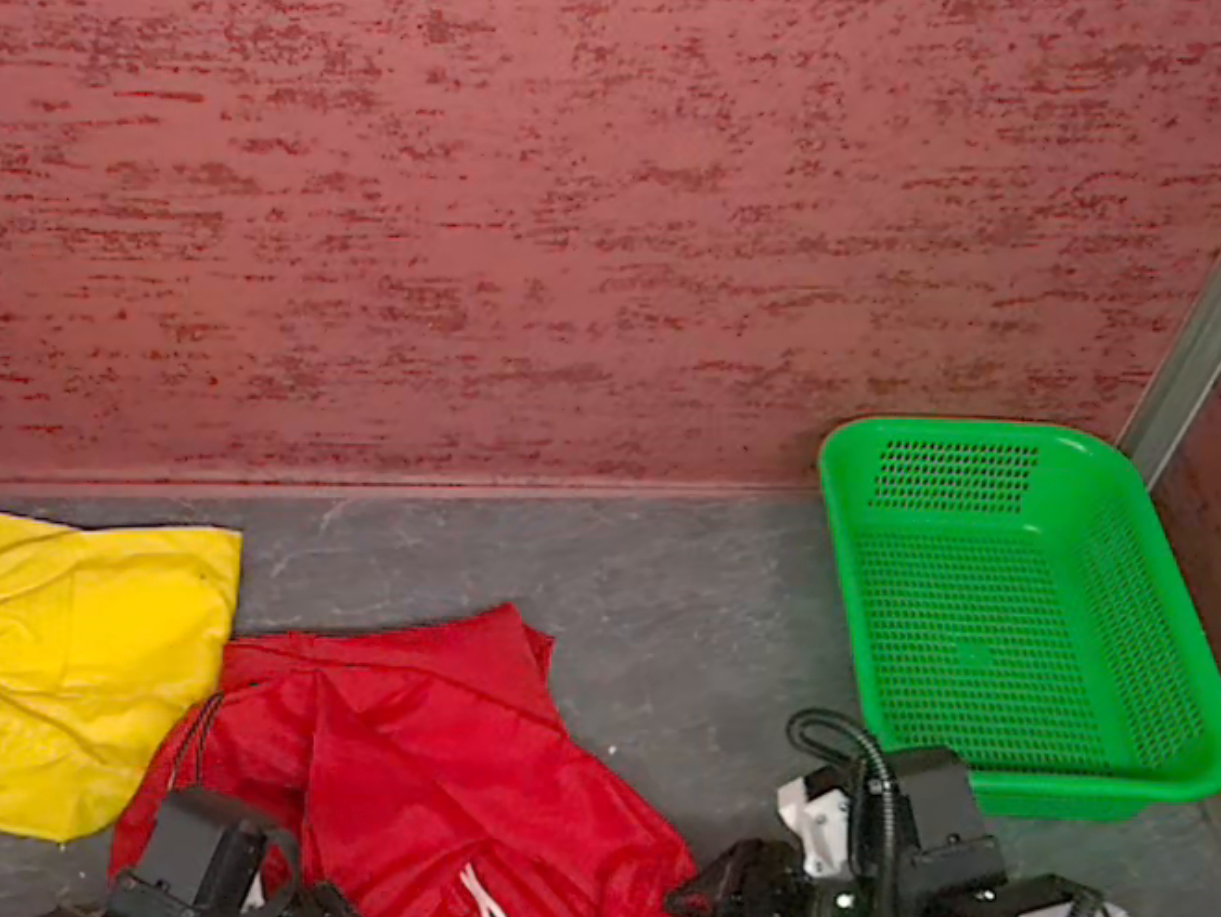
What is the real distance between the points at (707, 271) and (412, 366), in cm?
25.8
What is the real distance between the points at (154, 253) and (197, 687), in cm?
34.8
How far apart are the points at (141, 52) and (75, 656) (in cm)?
46.0
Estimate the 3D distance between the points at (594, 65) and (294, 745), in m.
0.528
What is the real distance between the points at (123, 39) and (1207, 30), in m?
0.757
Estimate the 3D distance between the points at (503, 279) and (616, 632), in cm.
30.9
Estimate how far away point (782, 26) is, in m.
0.924
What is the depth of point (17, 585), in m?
1.104
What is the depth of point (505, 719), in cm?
101.3
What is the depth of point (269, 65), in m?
0.950
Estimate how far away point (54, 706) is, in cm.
105.5
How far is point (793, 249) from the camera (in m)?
1.070
